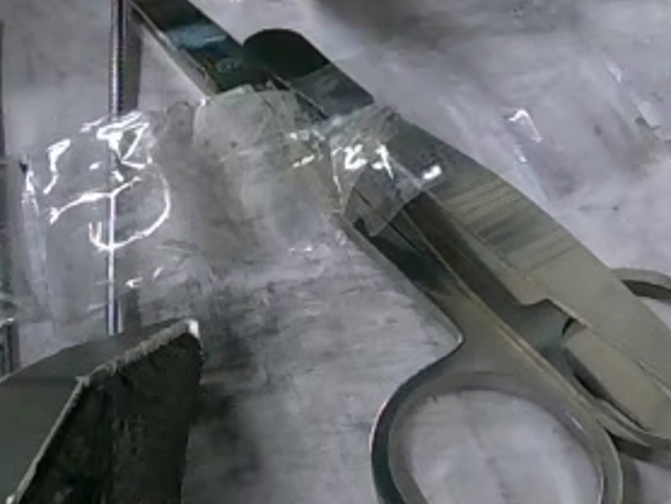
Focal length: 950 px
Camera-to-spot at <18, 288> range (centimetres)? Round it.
11 centimetres, roughly.
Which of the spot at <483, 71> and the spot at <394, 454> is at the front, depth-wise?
Closer: the spot at <394, 454>
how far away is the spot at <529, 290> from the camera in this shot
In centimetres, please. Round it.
Depth: 11 centimetres.
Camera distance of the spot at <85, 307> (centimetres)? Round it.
I'd say 11 centimetres.
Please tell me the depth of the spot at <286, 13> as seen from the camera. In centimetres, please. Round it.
It's roughly 16 centimetres from the lens.
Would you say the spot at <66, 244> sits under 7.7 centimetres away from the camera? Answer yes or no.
no
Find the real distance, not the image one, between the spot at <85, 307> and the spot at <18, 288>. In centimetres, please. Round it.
Somewhere around 1 centimetre.
